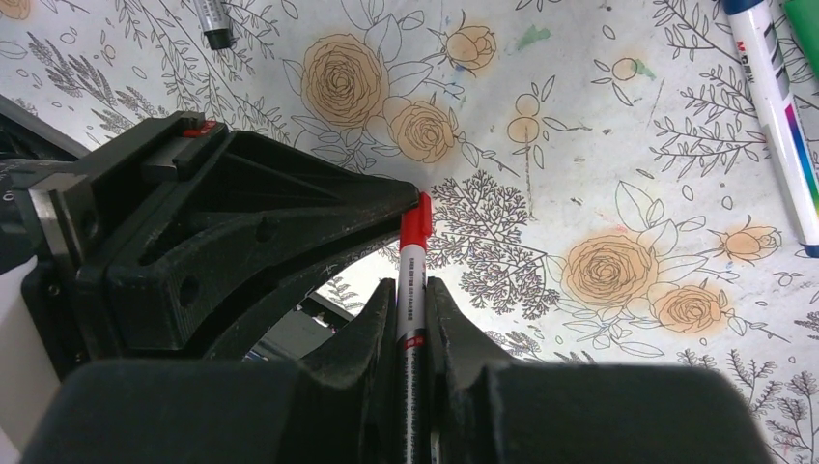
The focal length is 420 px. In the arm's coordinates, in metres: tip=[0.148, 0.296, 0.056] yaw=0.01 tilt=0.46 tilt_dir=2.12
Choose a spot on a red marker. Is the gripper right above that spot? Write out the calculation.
Red marker: at (416, 221)
Spot straight below the gripper: (442, 218)
Offset right in the picture ≈ -0.006 m
Offset up in the picture ≈ 0.010 m
Picture right, in the arm's axes = (cos(yaw), sin(yaw)) = (cos(0.01), sin(0.01)) = (1.000, 0.010)
Picture up, in the arm's axes = (-sin(yaw), cos(yaw)) = (-0.010, 1.000)
Move = offset right × picture right + offset up × picture up = -0.006 × (1.000, 0.010) + 0.010 × (-0.010, 1.000) = (-0.006, 0.010) m
Target = tip + move = (0.148, 0.296) + (-0.006, 0.010) = (0.142, 0.306) m
Length of the move = √((-0.006)² + 0.010²) = 0.012 m
Lined up (within 0.02 m)? 0.012 < 0.02, so yes
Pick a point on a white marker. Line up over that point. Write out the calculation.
White marker: at (780, 96)
Spot straight below the gripper: (442, 218)
Offset right in the picture ≈ 0.115 m
Offset up in the picture ≈ 0.063 m
Picture right, in the arm's axes = (cos(yaw), sin(yaw)) = (cos(0.01), sin(0.01)) = (1.000, 0.010)
Picture up, in the arm's axes = (-sin(yaw), cos(yaw)) = (-0.010, 1.000)
Move = offset right × picture right + offset up × picture up = 0.115 × (1.000, 0.010) + 0.063 × (-0.010, 1.000) = (0.114, 0.064) m
Target = tip + move = (0.148, 0.296) + (0.114, 0.064) = (0.262, 0.360) m
Length of the move = √(0.114² + 0.064²) = 0.131 m
Already lined up (within 0.02 m)? 0.131 ≥ 0.02, so no
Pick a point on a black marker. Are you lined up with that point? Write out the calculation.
Black marker: at (214, 34)
Spot straight below the gripper: (442, 218)
Offset right in the picture ≈ -0.098 m
Offset up in the picture ≈ 0.081 m
Picture right, in the arm's axes = (cos(yaw), sin(yaw)) = (cos(0.01), sin(0.01)) = (1.000, 0.010)
Picture up, in the arm's axes = (-sin(yaw), cos(yaw)) = (-0.010, 1.000)
Move = offset right × picture right + offset up × picture up = -0.098 × (1.000, 0.010) + 0.081 × (-0.010, 1.000) = (-0.099, 0.080) m
Target = tip + move = (0.148, 0.296) + (-0.099, 0.080) = (0.049, 0.376) m
Length of the move = √((-0.099)² + 0.080²) = 0.127 m
Lined up (within 0.02 m)? 0.127 ≥ 0.02, so no
